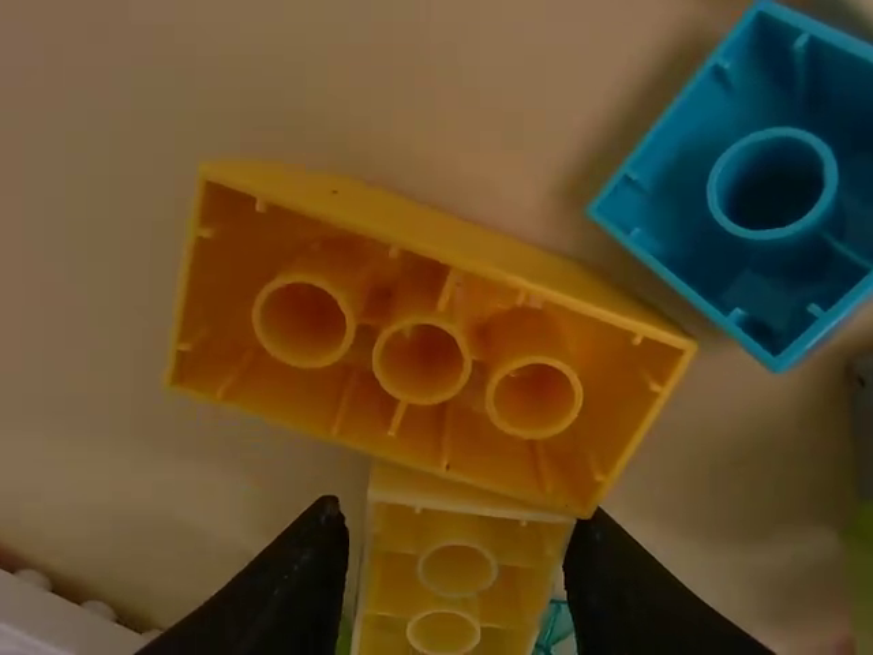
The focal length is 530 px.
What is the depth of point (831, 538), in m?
0.113
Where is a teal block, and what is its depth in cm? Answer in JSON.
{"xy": [682, 164], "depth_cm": 7.2}
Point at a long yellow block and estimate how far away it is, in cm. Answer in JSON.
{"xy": [411, 229], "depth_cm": 6.7}
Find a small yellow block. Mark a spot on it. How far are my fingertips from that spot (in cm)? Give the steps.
Where the fingertips would meet: pixel (450, 526), depth ~ 9.5 cm
Small yellow block: pixel (392, 601), depth ~ 8.9 cm
Forward = object depth - fingertip depth = 8.9 - 9.5 = -0.6 cm
Right of the fingertips ~ -1.0 cm
Down from the fingertips ~ 1.1 cm
Distance = sqrt(forward**2 + right**2 + down**2) = sqrt((-0.6)**2 + (-1.0)**2 + 1.1**2) = 1.6 cm
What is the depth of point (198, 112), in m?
0.078
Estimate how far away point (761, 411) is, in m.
0.099
